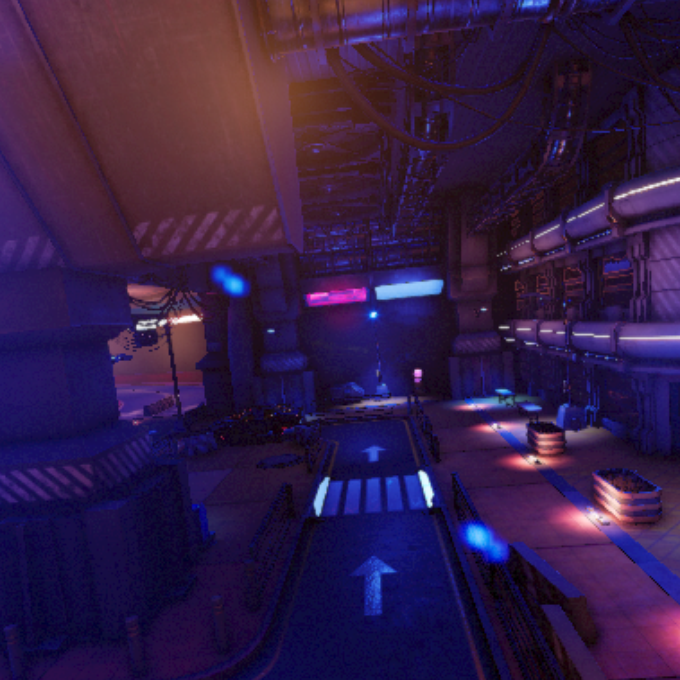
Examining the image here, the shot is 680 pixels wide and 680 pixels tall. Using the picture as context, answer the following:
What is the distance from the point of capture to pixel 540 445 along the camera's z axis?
21.5 m

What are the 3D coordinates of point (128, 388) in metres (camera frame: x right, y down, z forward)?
(-27.85, 6.69, 75.23)

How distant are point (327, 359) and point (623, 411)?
71.3 feet

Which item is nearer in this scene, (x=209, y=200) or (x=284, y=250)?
(x=209, y=200)

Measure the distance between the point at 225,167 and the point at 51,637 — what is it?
9746 millimetres

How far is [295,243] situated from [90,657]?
8893 millimetres

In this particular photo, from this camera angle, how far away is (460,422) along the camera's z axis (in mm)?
29271

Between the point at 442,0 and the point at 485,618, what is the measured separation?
1070 cm

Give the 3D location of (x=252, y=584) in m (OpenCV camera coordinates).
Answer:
(-1.83, 5.13, 11.55)

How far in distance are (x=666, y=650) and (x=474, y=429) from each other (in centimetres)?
1831

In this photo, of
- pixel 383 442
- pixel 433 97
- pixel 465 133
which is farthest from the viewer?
pixel 383 442

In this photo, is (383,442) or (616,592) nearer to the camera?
(616,592)

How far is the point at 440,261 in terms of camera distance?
3975 centimetres

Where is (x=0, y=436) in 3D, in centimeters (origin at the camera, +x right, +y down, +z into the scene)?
(-712, 208, 1190)

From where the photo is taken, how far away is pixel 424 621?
10865 mm

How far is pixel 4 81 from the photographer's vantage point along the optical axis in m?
8.78

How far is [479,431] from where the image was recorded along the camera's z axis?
26678mm

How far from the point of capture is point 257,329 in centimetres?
4014

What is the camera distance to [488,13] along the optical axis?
9948mm

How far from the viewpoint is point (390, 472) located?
71.7 feet

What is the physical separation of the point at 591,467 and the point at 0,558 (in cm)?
1740

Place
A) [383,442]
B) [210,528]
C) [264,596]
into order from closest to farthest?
[264,596]
[210,528]
[383,442]

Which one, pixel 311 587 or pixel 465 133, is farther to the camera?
pixel 465 133
